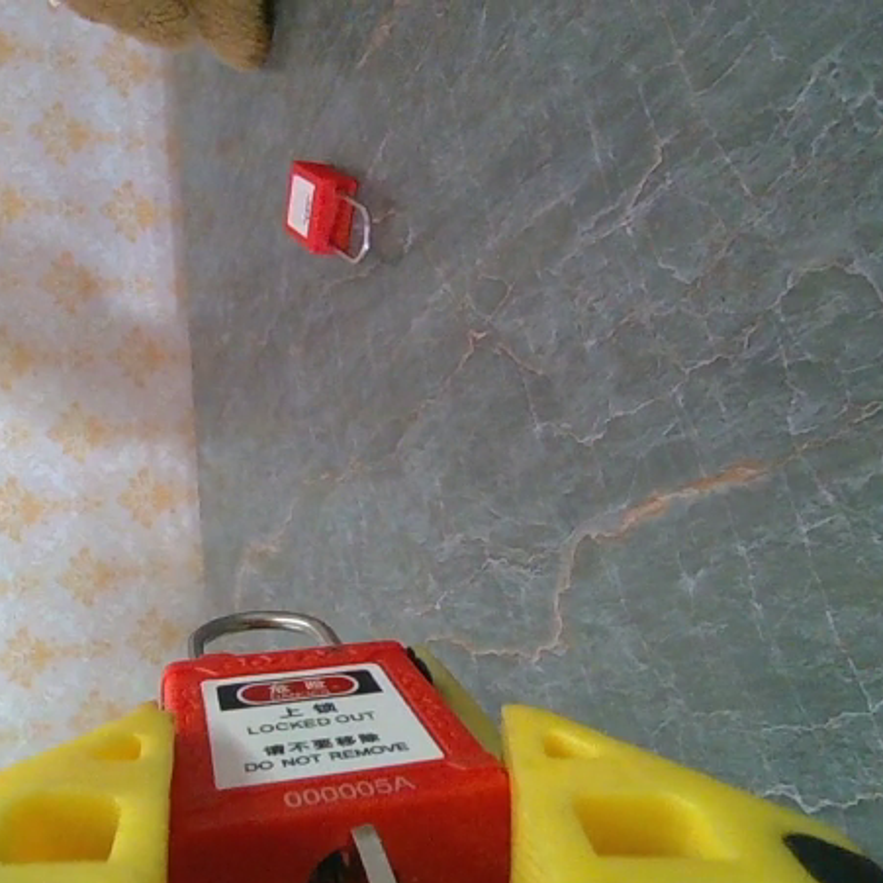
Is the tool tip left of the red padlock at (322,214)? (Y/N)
N
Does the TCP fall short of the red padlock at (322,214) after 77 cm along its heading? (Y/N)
N
